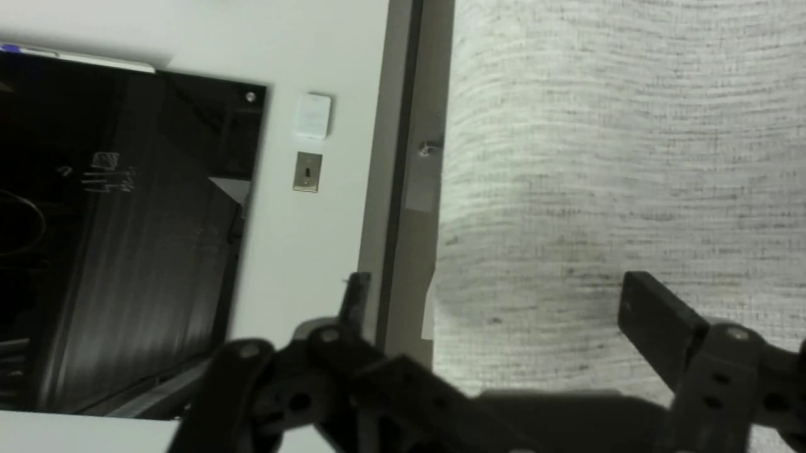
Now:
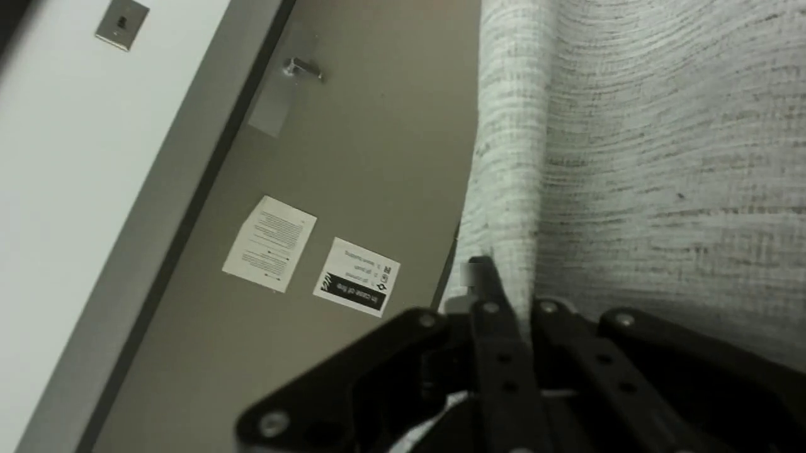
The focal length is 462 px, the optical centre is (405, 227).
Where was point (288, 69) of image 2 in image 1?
[423, 151]
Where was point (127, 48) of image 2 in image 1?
[316, 189]
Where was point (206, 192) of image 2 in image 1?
[390, 276]
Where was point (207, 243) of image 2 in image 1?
[402, 318]
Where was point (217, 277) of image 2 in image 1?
[418, 346]
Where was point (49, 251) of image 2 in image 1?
hidden
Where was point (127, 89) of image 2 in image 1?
[324, 220]
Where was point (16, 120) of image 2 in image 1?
[262, 269]
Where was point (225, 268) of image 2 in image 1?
[423, 336]
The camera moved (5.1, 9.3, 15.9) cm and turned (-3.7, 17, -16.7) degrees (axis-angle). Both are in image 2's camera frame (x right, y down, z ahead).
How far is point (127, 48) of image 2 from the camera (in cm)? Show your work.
In image 1: (316, 189)
Lens distortion: small
With the camera's turn undone = (316, 189) rotated by (3.7, -17, 16.7) degrees = (183, 105)
Disparity in y = 105 - 48 = 57 px
Pixels from centre = 105 - 227 = -122 px
Depth = (focal length × move down - pixels from centre × move ahead) / disparity = (462 × 9.3 - (-122) × 15.9) / 57 = (4296.6 - (-1939.8)) / 57 = 6236.4 / 57 = 109.4 cm
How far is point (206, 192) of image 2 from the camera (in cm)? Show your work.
In image 1: (390, 276)
Lens distortion: small
With the camera's turn undone = (390, 276) rotated by (3.7, -17, 16.7) degrees = (239, 221)
Disparity in x = 239 - 206 = 33 px
Pixels from centre = 239 - 405 = -166 px
Depth = (focal length × move right - pixels from centre × move ahead) / disparity = (462 × 5.1 - (-166) × 15.9) / 33 = (2356.2 - (-2639.4)) / 33 = 4995.6 / 33 = 151.4 cm
